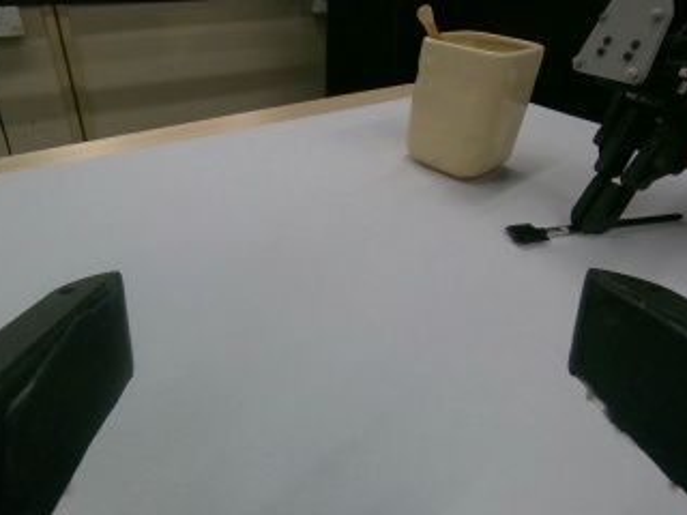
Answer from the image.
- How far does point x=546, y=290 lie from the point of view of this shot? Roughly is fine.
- About 310 mm
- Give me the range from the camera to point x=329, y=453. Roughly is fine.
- About 197 mm
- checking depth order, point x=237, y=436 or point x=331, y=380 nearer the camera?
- Point x=237, y=436
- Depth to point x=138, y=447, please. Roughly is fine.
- About 189 mm
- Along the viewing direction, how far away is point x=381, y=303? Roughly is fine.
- About 282 mm
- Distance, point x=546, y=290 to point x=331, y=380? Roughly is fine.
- About 162 mm
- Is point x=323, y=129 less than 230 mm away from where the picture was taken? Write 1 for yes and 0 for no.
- 0
